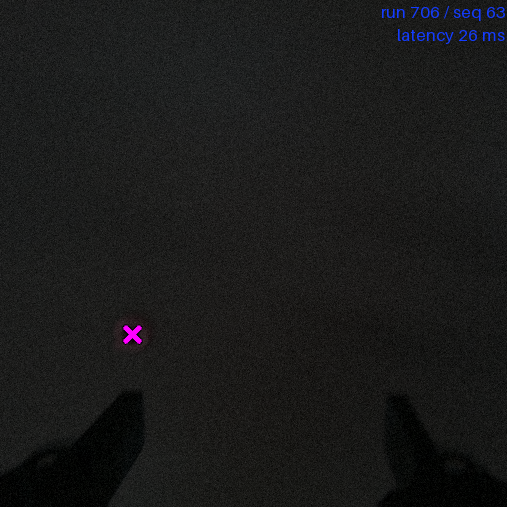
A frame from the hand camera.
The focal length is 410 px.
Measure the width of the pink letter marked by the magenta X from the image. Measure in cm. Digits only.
3.7
